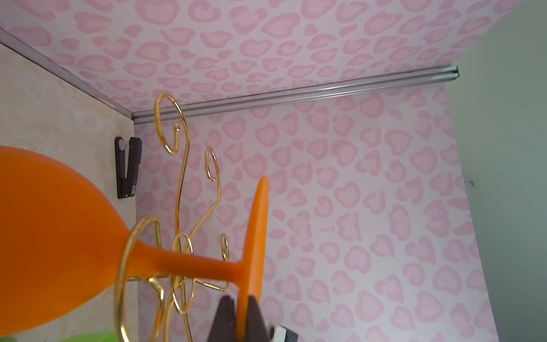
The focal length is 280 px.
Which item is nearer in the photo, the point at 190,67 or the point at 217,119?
the point at 190,67

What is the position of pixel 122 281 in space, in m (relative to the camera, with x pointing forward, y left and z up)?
(0.108, 0.062, -0.042)

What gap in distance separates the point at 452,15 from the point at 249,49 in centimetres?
42.9

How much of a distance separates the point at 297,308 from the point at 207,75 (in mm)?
642

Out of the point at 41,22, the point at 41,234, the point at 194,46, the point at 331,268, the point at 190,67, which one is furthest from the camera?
the point at 331,268

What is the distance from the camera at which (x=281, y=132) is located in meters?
0.849

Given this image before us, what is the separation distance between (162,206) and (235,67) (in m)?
0.457

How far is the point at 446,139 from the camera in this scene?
855mm

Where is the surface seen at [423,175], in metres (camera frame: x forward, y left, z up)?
(0.848, -0.414, -0.009)

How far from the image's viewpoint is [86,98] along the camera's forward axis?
0.563 metres

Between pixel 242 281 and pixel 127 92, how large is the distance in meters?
0.734

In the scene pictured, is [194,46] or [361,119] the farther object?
[361,119]

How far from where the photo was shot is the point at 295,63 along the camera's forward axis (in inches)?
27.24

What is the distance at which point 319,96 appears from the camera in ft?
2.748

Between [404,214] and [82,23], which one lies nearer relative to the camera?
[82,23]

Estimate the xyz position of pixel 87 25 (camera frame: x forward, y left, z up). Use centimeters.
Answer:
(42.1, 32.1, 23.4)

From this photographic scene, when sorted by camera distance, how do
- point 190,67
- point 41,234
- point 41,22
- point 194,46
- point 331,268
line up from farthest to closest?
point 331,268, point 190,67, point 194,46, point 41,22, point 41,234

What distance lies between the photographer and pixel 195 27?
0.488 metres

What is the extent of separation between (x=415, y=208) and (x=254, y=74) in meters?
0.568

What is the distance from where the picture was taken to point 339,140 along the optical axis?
85.0cm

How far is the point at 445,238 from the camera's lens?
836mm

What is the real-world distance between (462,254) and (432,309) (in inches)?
6.32

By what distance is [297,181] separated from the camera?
0.839 m
